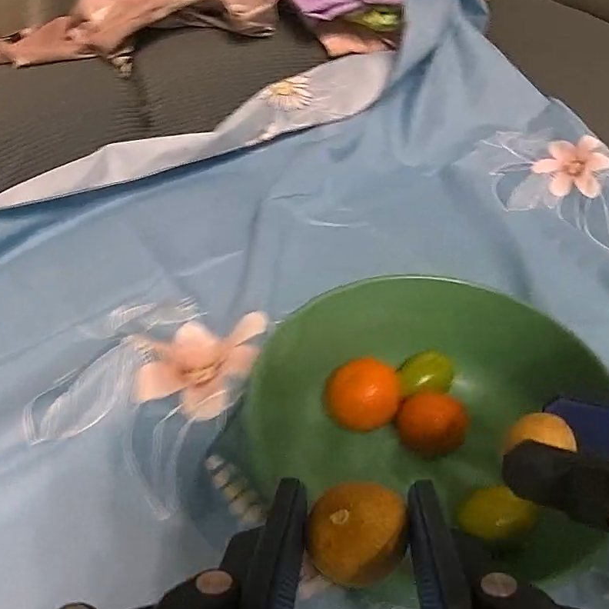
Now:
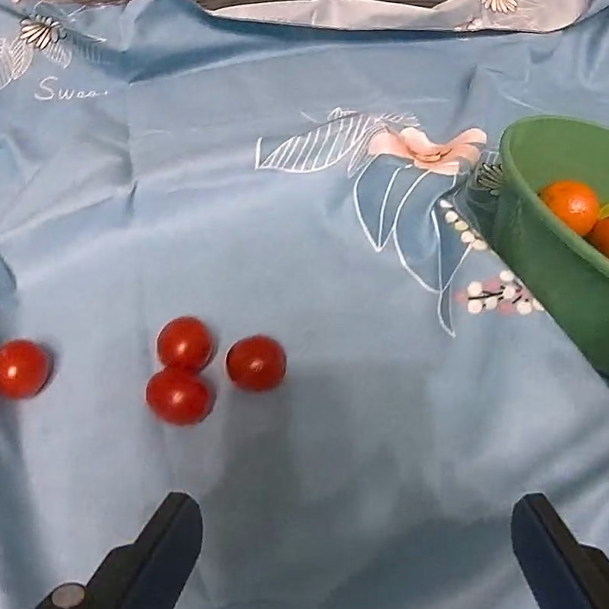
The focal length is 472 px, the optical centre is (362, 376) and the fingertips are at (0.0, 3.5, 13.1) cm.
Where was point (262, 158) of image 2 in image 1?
[35, 431]
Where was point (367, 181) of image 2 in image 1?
[139, 435]
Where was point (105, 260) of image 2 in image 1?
out of view
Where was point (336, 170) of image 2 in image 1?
[106, 426]
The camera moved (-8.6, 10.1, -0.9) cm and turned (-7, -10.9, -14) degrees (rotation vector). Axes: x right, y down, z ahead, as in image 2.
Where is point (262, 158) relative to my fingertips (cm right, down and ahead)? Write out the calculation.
Same point in image 1: (35, 431)
Lens distortion: too large to triangulate
Depth by eye ≈ 28.1 cm
Right of the camera ≈ -6.5 cm
Down from the camera ≈ -14.2 cm
From the fingertips = (right, down, depth) − fingertips = (-6.5, -14.2, 28.1) − (0.0, 3.5, 13.1) = (-6.5, -17.7, 15.0) cm
Is that point where the fingertips would close? no
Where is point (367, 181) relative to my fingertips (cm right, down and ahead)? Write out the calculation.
Same point in image 1: (139, 435)
Lens distortion: too large to triangulate
Depth by eye ≈ 28.3 cm
Right of the camera ≈ 0.3 cm
Down from the camera ≈ -12.4 cm
From the fingertips = (right, down, depth) − fingertips = (0.3, -12.4, 28.3) − (0.0, 3.5, 13.1) = (0.3, -15.9, 15.2) cm
Is that point where the fingertips would close? no
